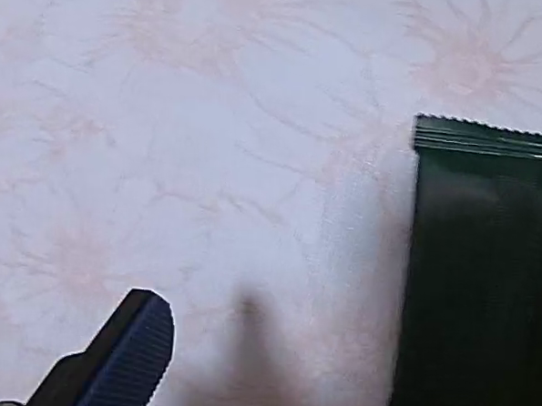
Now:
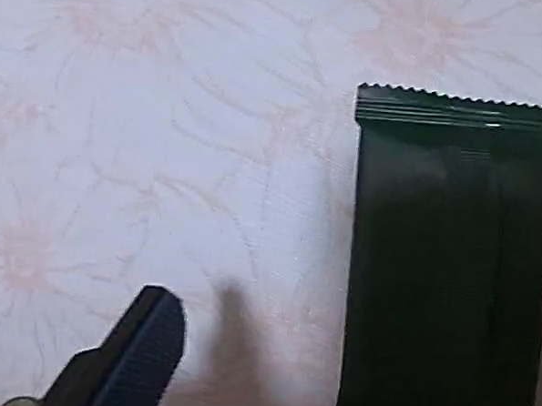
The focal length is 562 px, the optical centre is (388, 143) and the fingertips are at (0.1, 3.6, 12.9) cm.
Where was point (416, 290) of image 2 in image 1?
[465, 305]
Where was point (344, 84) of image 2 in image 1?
[401, 112]
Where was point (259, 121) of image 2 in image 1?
[319, 144]
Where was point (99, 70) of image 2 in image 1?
[161, 88]
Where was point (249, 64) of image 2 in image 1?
[310, 89]
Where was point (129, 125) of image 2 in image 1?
[192, 142]
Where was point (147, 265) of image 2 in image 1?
[207, 276]
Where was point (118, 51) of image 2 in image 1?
[179, 70]
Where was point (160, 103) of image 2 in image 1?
[223, 123]
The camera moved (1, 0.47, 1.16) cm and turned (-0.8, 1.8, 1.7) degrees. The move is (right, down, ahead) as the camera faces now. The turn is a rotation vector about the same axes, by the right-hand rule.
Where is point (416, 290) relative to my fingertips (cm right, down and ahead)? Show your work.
Same point in image 1: (465, 305)
Lens distortion: small
Corrected for the turn = (465, 305) rotated by (0.8, -1.8, -1.7) degrees = (451, 294)
Parallax in x = 451 - 416 = 35 px
Pixels from centre = 451 - 388 = 63 px
Depth = (focal length * move right - pixels from centre * move ahead) / parallax = (562 * 1 - 63 * 1.16) / 35 = (562 - 73.08) / 35 = 488.92 / 35 = 14.0 cm
Right of the camera = (x - centre x) * depth / focal length = (416 - 388) * 14.0 / 562 = 0.7 cm
Down from the camera = (y - centre y) * depth / focal length = (290 - 143) * 14.0 / 562 = 3.7 cm
From the fingertips = (right, down, depth) - fingertips = (0.7, 3.7, 14.0) - (0.1, 3.6, 12.9) = (0.6, 0.1, 1.1) cm
Between the fingers? maybe
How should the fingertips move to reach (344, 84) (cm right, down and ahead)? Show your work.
Same point in image 1: (401, 112)
Lens distortion: small
Corrected for the turn = (401, 112) rotated by (0.8, -1.8, -1.7) degrees = (382, 104)
Parallax in x = 382 - 344 = 38 px
Pixels from centre = 382 - 388 = -6 px
Depth = (focal length * move right - pixels from centre * move ahead) / parallax = (562 * 1 - (-6) * 1.16) / 38 = (562 - (-6.96)) / 38 = 568.96 / 38 = 15.0 cm
Right of the camera = (x - centre x) * depth / focal length = (344 - 388) * 15.0 / 562 = -1.2 cm
Down from the camera = (y - centre y) * depth / focal length = (84 - 143) * 15.0 / 562 = -1.6 cm
From the fingertips = (right, down, depth) - fingertips = (-1.2, -1.6, 15.0) - (0.1, 3.6, 12.9) = (-1.3, -5.2, 2.1) cm
Between the fingers? no
